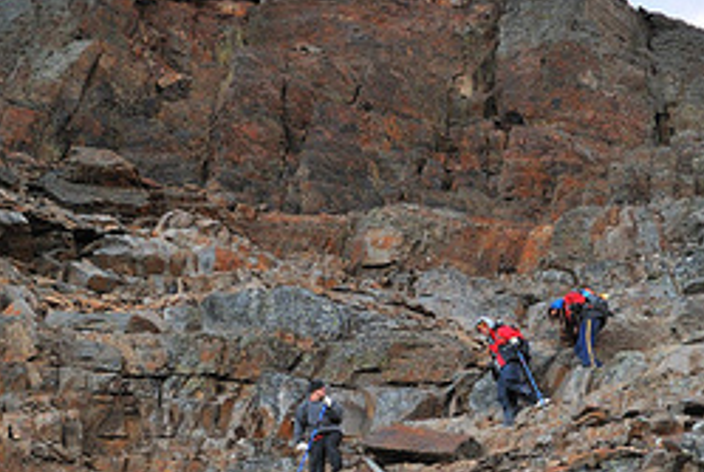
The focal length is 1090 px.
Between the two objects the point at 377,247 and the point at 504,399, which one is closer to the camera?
the point at 504,399

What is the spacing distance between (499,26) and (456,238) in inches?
416

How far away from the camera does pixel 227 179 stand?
28805mm

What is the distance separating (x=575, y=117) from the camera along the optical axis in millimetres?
29831

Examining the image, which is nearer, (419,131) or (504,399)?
(504,399)

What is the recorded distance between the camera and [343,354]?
1904cm

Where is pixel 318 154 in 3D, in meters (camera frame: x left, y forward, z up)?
(0.79, 28.79, 2.06)

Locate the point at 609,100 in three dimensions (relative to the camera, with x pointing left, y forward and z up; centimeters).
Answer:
(-717, 3022, 383)

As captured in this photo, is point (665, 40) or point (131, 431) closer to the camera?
point (131, 431)

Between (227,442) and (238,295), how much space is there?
339cm

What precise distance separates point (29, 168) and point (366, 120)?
8.38 m

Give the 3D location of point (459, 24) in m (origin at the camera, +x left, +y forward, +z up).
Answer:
(-3.31, 33.69, 6.40)

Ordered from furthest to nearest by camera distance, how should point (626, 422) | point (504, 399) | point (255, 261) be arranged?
point (255, 261) > point (504, 399) > point (626, 422)

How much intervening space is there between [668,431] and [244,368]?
9.44 metres

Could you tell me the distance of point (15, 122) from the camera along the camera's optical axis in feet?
98.8

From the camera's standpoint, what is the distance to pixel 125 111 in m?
30.9

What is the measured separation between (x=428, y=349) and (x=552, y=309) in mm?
2715

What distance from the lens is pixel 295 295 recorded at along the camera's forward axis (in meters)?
20.1

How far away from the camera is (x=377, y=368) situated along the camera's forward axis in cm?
1880

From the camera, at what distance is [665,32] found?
115ft

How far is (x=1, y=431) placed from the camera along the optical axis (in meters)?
15.3

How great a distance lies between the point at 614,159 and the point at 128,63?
13629 millimetres

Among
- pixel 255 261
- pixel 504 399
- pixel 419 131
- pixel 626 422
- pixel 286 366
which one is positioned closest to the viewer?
pixel 626 422
